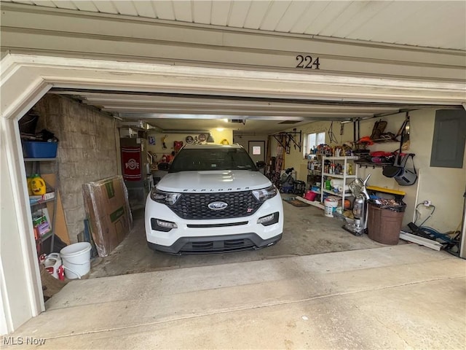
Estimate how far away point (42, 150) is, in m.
2.064
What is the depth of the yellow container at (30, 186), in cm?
205.5
